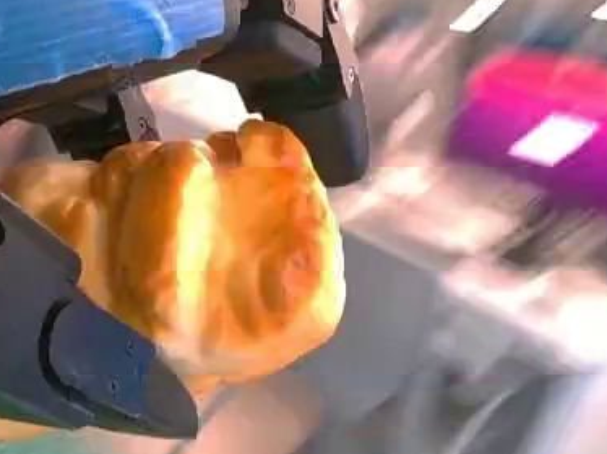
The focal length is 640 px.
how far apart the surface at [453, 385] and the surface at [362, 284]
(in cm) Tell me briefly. As the crow flies, the surface at [453, 385] to the surface at [362, 284] is 21.9 cm.
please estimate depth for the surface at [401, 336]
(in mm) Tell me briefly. From the lens, the surface at [401, 336] is about 1048 mm away.
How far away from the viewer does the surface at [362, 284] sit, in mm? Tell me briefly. Relative to the camera, the surface at [362, 284] sits at a depth of 1058 mm.
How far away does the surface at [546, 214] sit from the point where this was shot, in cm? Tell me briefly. Measured from the camera, the surface at [546, 214] is 152.0 cm away.
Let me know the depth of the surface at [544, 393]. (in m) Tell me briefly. In this image, the depth of the surface at [544, 393] is roughly 1.199 m.
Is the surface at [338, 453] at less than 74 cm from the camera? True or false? false
